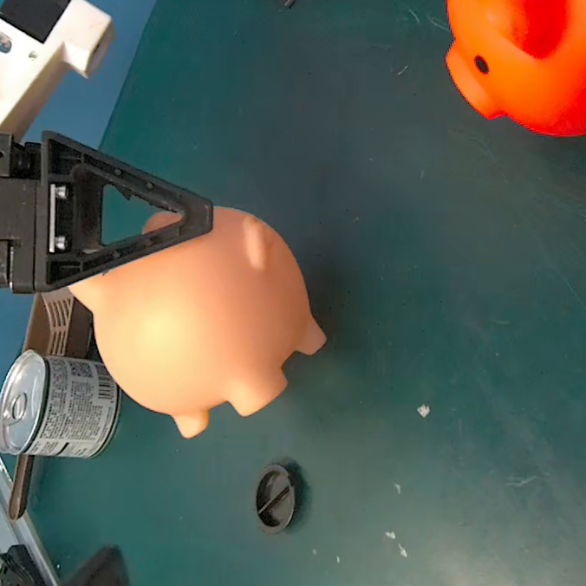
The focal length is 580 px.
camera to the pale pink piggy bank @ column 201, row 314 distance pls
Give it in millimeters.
284 mm.

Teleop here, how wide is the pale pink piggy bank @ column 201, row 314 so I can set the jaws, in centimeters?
10.8 cm.

